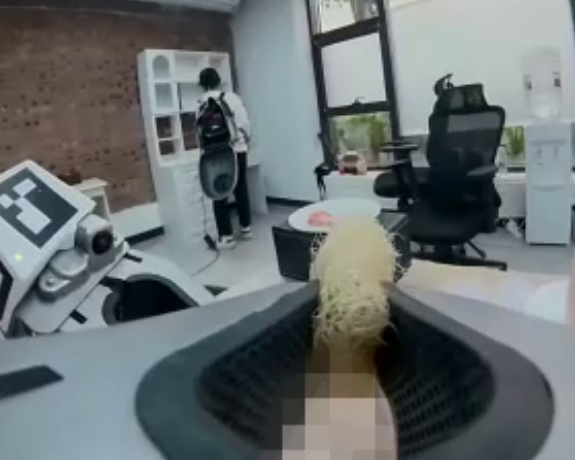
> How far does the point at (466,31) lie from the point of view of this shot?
1.86 meters
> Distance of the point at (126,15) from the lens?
2.56 meters
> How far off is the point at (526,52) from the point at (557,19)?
0.62 meters
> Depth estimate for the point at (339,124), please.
3.20 meters
